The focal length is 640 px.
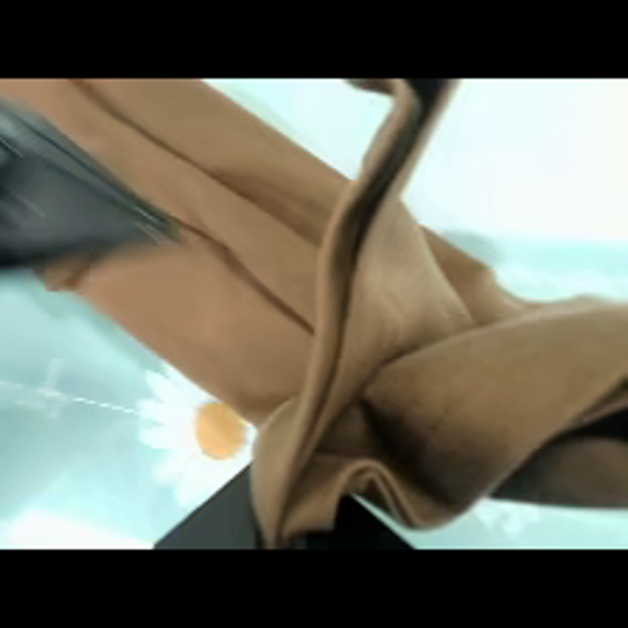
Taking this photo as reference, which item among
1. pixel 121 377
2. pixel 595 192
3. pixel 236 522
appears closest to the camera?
pixel 236 522

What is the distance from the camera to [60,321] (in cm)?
46.4

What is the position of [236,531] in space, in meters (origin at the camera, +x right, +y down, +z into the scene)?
(-0.008, 0.039, 0.139)

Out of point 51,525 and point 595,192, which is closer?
point 595,192

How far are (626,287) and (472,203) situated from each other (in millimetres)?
85

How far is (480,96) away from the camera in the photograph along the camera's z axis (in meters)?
0.329

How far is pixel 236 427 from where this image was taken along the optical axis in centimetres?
41.5

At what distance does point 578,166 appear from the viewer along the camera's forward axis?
31.7 cm

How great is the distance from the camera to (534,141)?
12.72 inches

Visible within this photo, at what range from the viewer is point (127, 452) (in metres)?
0.457

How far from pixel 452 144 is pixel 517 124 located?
0.032m

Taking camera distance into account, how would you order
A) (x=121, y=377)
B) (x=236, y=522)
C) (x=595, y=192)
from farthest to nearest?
1. (x=121, y=377)
2. (x=595, y=192)
3. (x=236, y=522)

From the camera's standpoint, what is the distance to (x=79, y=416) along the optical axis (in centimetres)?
47.0

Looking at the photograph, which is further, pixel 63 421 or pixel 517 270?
pixel 63 421

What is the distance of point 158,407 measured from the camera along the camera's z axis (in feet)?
1.444

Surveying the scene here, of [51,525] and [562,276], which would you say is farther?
[51,525]

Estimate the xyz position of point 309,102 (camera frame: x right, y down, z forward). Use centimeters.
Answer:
(2.1, -14.0, 36.5)

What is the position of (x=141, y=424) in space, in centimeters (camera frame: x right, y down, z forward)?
(-9.2, 5.3, 44.9)

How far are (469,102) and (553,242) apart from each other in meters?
0.084

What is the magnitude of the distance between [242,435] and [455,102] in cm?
23.1

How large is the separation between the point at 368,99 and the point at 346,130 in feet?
0.065

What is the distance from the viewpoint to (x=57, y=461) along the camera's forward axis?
19.03 inches

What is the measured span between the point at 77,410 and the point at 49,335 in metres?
0.059
